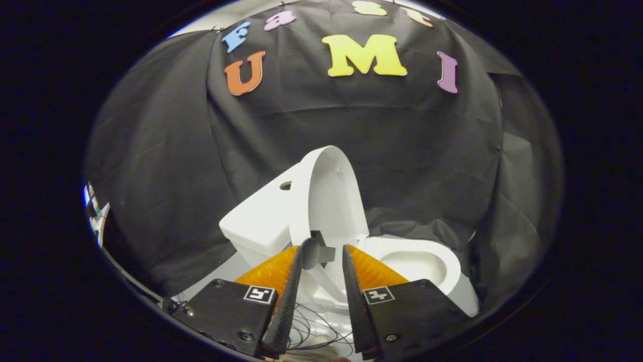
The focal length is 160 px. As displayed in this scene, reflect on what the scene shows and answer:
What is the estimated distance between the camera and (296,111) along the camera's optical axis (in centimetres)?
79.4

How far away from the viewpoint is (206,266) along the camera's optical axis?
790 millimetres

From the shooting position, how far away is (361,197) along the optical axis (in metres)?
1.060

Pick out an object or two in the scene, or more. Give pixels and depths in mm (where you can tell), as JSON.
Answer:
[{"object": "toilet", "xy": [261, 221], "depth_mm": 240}, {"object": "cloth", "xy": [166, 151]}, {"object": "lid", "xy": [329, 191]}, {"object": "bowl", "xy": [422, 261], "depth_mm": 496}]

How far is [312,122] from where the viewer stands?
2.698ft

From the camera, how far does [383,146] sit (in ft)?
2.759

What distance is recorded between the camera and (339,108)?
0.753 meters

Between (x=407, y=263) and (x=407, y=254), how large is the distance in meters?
0.072

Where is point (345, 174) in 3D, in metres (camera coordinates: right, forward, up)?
(0.057, 0.480, 0.031)

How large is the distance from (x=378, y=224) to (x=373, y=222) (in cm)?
4.9

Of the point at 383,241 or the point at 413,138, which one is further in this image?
the point at 413,138

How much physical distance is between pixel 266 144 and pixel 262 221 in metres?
0.818

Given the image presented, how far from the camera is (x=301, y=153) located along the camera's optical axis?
943mm

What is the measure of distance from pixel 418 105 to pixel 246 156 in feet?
3.590

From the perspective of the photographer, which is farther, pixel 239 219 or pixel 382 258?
pixel 382 258

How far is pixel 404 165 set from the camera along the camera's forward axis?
2.894ft

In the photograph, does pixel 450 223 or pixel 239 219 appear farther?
pixel 450 223

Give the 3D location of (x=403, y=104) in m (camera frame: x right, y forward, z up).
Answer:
(0.395, 0.666, 0.465)
